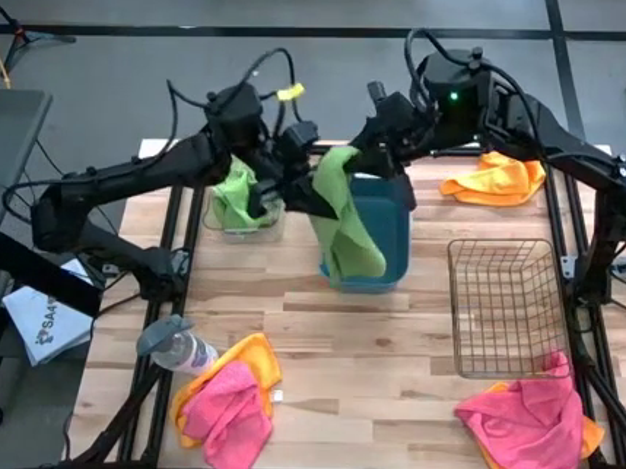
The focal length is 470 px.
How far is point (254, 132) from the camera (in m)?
0.65
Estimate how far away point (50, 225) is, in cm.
67.0
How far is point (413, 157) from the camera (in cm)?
60.8
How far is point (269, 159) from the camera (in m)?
0.67
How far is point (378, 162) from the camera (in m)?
0.59
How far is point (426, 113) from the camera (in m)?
0.59
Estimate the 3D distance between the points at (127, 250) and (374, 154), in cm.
51.7
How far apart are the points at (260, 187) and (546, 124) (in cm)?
36.8
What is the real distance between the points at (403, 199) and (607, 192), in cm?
29.8
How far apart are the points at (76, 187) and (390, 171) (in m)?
0.43
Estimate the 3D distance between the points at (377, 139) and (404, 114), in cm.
9.4
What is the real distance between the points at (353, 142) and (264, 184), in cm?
13.1
